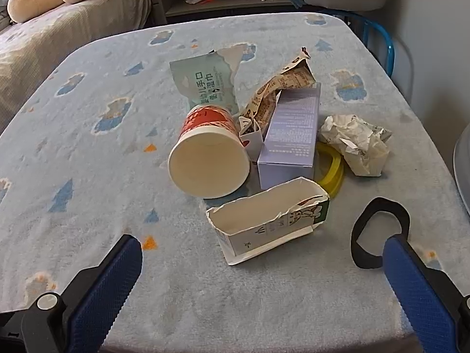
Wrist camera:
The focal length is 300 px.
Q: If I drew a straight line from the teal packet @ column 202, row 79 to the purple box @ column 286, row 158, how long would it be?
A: 12.1 centimeters
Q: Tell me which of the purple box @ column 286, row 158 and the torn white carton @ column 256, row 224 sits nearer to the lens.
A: the torn white carton
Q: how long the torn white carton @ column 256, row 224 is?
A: 8.5 centimeters
